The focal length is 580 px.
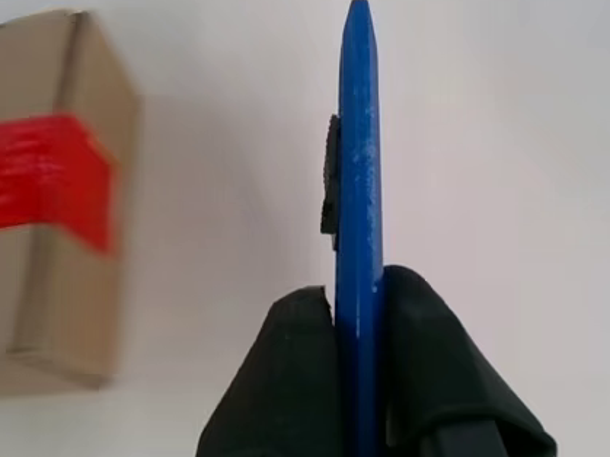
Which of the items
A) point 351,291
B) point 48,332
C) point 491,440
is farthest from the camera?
point 48,332

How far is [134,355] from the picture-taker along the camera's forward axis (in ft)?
0.79

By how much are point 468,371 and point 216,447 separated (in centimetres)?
2.9

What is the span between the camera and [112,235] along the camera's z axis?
249 millimetres

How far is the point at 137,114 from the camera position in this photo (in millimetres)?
293

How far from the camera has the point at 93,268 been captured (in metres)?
0.23

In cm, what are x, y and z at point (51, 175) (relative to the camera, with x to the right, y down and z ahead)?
(-8.9, -1.8, 20.5)

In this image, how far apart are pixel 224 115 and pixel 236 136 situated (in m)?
0.01

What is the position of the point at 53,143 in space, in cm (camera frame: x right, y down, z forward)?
(-9.1, -3.1, 21.1)

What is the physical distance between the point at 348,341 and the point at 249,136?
0.706 ft

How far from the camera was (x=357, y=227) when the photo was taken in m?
0.09

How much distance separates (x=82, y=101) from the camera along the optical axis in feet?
0.77

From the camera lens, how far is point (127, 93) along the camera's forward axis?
0.28 m

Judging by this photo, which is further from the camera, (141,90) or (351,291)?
(141,90)

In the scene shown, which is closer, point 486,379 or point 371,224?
point 486,379

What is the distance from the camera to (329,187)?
0.320 ft

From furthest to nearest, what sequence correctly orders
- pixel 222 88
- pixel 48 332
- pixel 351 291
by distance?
1. pixel 222 88
2. pixel 48 332
3. pixel 351 291

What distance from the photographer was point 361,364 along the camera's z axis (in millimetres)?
73

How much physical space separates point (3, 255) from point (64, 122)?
0.06m

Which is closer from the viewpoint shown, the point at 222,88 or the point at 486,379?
the point at 486,379

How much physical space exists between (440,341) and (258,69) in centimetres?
25.2

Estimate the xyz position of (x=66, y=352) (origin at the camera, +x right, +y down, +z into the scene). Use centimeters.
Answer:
(-8.3, 4.4, 19.9)
